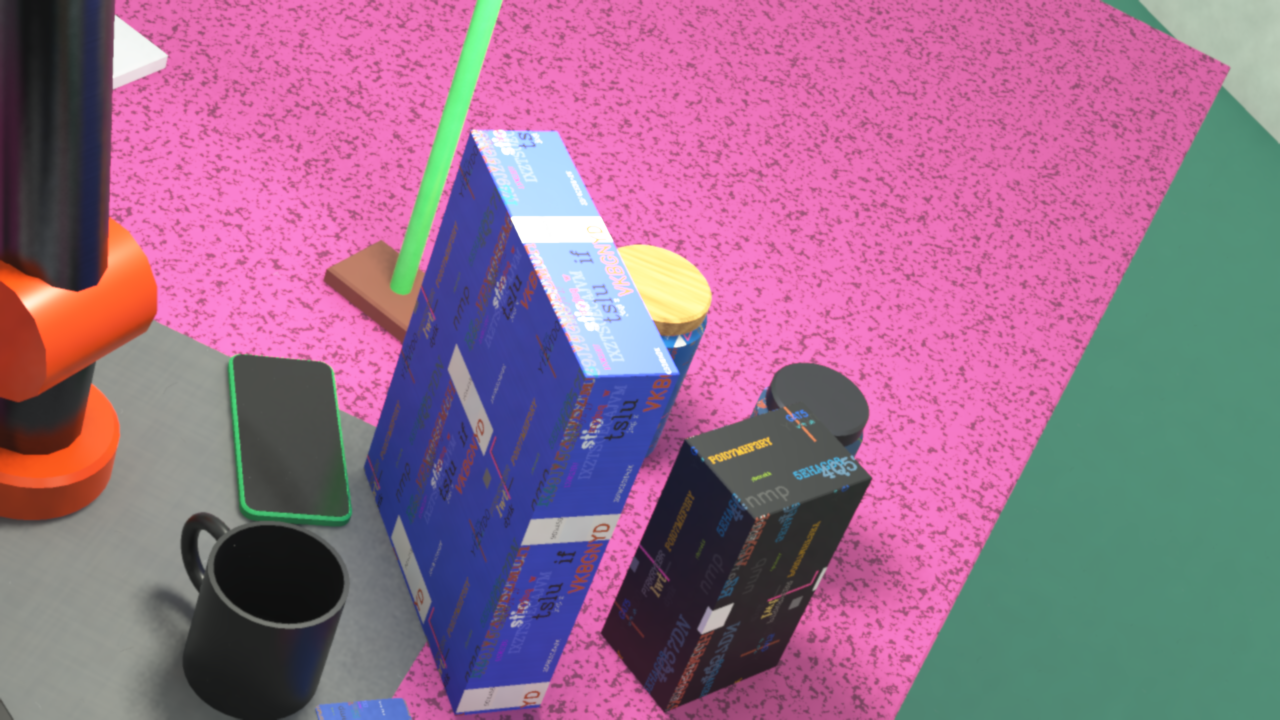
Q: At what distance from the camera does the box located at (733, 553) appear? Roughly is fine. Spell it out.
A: one hundred thirty-four centimetres
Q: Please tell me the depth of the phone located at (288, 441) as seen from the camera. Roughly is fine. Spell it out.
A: one hundred forty-nine centimetres
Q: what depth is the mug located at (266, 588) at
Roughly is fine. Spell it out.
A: one hundred thirty-seven centimetres
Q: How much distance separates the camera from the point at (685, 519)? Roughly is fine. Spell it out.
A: one hundred thirty-seven centimetres
